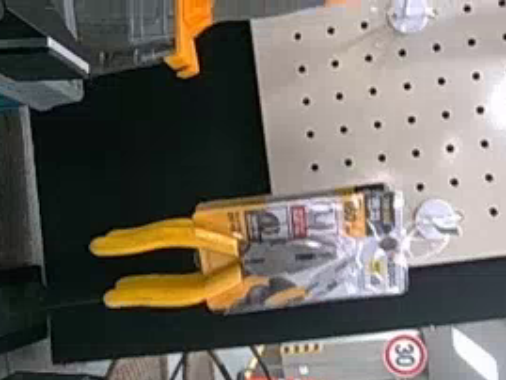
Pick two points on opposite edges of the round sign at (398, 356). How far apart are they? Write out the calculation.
Real span ~ 21.2 cm
Opposite edges: (384, 356), (426, 356)
Span in pixels = 426 - 384 = 42 px
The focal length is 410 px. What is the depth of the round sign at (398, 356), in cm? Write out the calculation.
Distance from the camera = focal length * real span / span in pixels = 410 * 21.2 / 42 = 207.0 cm
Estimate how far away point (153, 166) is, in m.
0.43
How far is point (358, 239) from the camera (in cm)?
26.5
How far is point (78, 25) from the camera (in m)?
0.28
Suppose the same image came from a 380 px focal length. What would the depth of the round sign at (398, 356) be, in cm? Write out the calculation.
Distance from the camera = focal length * real span / span in pixels = 380 * 21.2 / 42 = 191.8 cm
